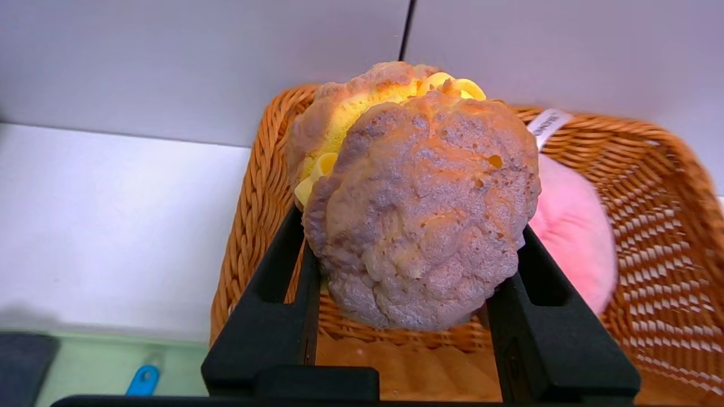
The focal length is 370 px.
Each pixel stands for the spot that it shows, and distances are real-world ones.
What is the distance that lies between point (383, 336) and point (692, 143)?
28.8 centimetres

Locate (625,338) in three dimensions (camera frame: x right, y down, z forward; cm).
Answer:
(18.6, 9.3, 26.0)

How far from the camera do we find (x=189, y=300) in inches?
10.66

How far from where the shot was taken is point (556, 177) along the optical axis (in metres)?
0.221

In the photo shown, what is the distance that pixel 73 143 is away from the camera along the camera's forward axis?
0.332 metres

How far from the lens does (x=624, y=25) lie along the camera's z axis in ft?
0.674

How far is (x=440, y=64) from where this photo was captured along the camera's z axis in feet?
0.782

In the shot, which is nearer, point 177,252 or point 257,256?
point 257,256

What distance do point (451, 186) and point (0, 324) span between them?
12.72 inches

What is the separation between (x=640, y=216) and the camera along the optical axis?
0.891ft

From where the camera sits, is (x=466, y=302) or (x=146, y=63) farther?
(x=146, y=63)

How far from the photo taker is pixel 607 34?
211mm

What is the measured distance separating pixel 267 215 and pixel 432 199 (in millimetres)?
158

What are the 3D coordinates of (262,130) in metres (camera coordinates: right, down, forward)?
(-0.066, -0.050, 0.236)

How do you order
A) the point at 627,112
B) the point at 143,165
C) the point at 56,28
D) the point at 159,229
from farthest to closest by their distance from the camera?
1. the point at 143,165
2. the point at 159,229
3. the point at 627,112
4. the point at 56,28

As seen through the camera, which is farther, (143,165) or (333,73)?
(143,165)

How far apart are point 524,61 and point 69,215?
362 mm

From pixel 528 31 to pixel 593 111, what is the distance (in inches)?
3.64

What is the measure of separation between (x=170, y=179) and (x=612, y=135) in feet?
1.163

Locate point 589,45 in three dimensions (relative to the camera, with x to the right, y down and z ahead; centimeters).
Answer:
(13.4, -9.8, 21.8)

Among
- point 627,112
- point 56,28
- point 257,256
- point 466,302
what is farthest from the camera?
point 627,112

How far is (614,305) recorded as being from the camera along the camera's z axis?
0.276m

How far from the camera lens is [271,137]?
0.234 metres
